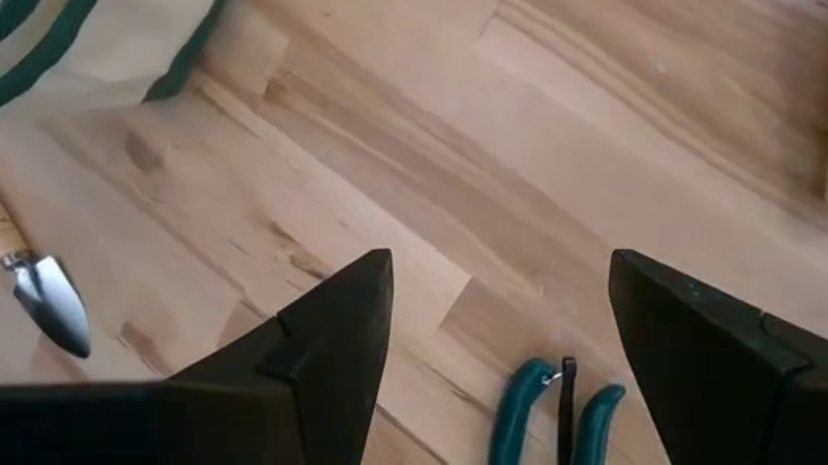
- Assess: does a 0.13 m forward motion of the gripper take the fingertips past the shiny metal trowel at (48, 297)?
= No.
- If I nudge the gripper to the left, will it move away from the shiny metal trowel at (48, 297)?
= No.
